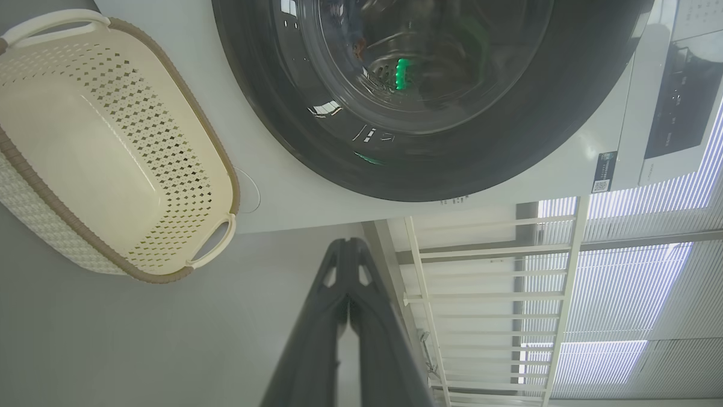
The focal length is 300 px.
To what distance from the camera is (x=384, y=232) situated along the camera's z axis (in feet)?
5.669

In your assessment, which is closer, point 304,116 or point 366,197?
point 304,116

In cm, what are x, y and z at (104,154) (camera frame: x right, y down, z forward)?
(-37.1, -7.1, 40.3)

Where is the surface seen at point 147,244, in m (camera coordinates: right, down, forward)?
(-0.321, 0.063, 0.429)

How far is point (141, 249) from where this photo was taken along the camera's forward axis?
422 mm

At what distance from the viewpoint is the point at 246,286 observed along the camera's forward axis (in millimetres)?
648

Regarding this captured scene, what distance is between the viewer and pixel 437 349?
2.188 m

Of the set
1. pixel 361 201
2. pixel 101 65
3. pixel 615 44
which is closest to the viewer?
pixel 615 44

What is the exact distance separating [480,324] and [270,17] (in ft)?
6.878

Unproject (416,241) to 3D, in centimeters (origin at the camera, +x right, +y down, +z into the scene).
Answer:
(31.3, 21.8, 165.7)

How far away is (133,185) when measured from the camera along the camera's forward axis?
440mm

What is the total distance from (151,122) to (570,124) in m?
0.560

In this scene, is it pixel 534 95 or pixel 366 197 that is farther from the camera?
pixel 366 197

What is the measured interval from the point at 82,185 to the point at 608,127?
27.17 inches

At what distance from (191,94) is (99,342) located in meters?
0.352

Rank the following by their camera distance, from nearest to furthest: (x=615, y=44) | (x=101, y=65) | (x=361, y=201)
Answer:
(x=615, y=44) → (x=101, y=65) → (x=361, y=201)

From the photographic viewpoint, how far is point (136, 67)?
14.05 inches

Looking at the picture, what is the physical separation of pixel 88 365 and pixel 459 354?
229.9cm

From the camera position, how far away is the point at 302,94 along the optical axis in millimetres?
377

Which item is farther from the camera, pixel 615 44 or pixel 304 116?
pixel 304 116

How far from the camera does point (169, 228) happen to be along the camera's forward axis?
0.449 m

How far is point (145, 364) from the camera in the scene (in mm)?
416

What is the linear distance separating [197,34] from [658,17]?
1.806ft
